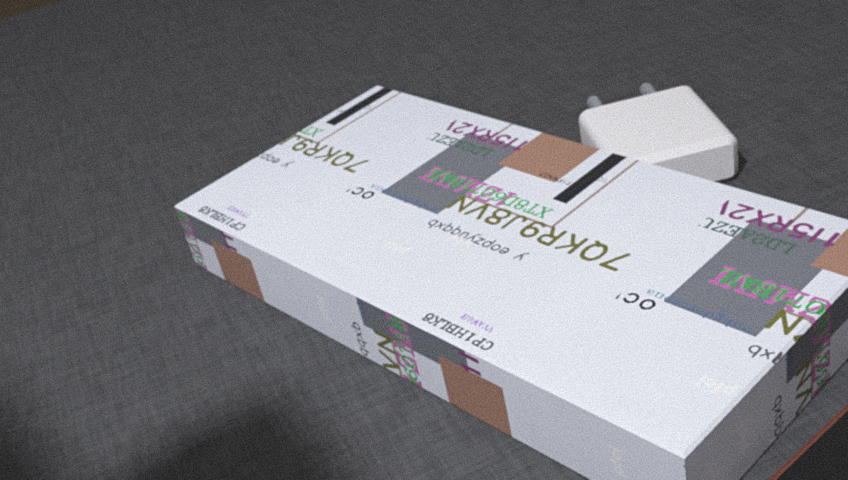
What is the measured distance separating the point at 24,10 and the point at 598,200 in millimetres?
2631

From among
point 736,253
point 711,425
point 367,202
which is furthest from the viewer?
point 367,202

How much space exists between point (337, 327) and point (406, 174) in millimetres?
55

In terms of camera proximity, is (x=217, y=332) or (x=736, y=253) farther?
(x=217, y=332)

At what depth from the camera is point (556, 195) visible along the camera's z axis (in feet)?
0.973

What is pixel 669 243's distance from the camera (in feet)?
0.880

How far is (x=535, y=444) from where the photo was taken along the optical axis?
0.249 meters

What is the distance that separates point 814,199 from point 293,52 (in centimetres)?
25.2

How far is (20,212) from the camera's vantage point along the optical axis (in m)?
0.403

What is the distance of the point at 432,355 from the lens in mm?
263

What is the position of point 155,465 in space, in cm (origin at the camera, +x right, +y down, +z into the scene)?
(-6.8, 5.7, 27.2)

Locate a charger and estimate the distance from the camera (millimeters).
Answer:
(663, 132), 330 millimeters

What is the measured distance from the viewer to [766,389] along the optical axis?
22.8 centimetres

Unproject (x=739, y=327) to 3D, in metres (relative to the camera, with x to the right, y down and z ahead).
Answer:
(0.070, 0.019, 0.238)

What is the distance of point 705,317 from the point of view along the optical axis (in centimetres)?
24.2

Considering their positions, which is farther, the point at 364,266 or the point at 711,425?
the point at 364,266

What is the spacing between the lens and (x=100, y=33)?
552 mm

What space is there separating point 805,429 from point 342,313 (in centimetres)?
12.0
